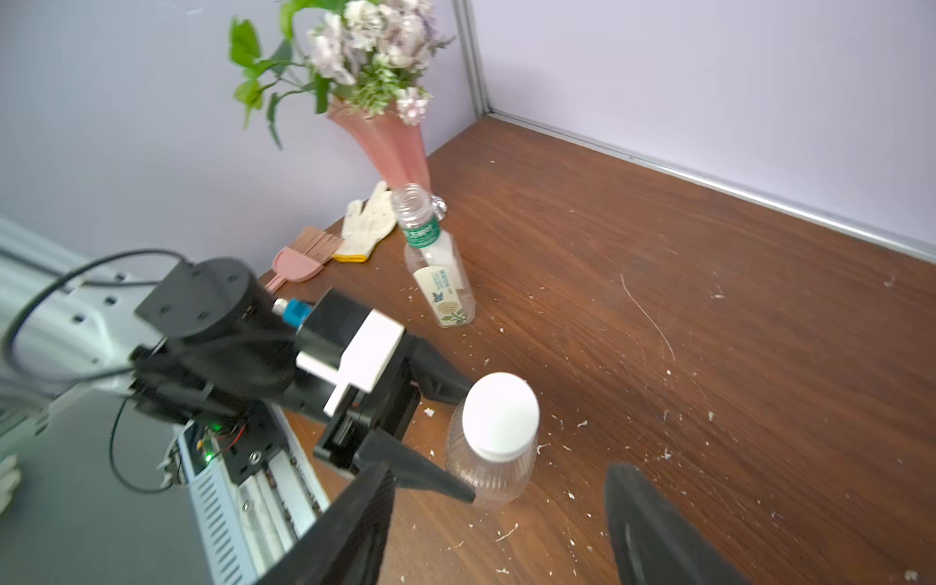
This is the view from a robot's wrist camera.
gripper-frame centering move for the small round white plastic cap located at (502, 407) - right by 8 millimetres / down by 29 millimetres
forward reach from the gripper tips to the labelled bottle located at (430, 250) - 302 millimetres
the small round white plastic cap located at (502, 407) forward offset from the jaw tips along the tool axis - 57 millimetres
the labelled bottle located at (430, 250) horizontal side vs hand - left
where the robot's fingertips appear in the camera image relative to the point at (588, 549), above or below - above
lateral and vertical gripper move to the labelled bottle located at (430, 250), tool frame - left by 65 millimetres / down by 40 millimetres
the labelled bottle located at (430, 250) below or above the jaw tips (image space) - above
